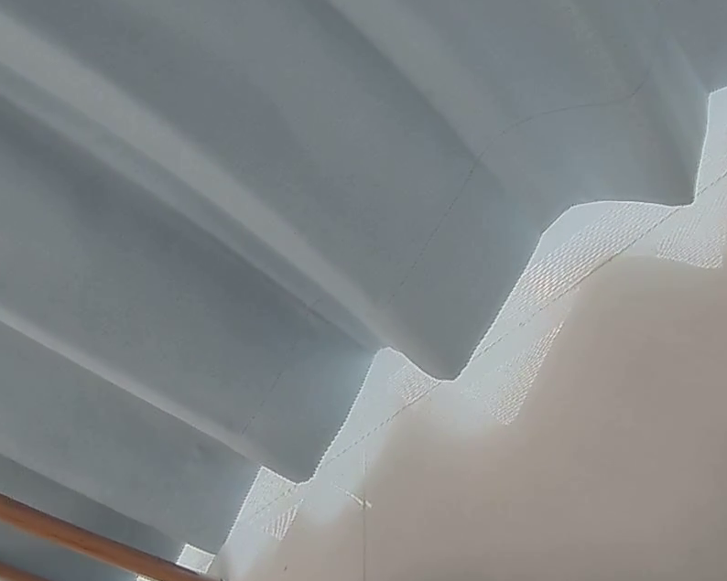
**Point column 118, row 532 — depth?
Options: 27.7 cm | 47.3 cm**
47.3 cm

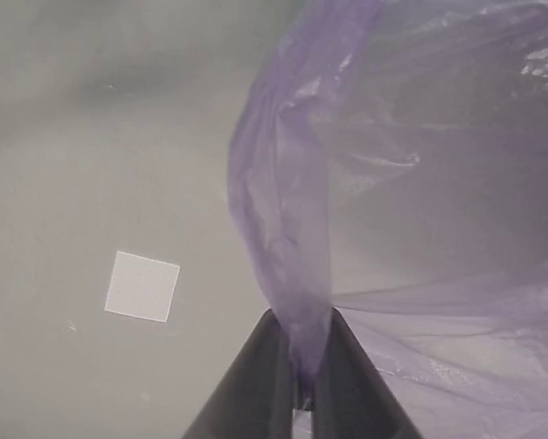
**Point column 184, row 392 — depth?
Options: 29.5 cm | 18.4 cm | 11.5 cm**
29.5 cm

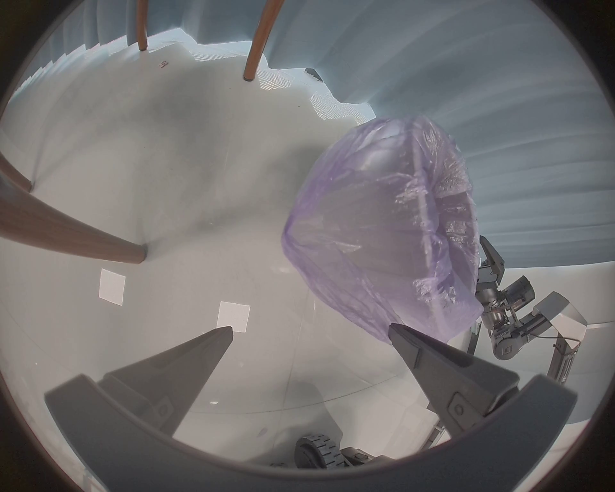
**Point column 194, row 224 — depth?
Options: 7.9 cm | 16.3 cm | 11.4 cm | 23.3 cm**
23.3 cm

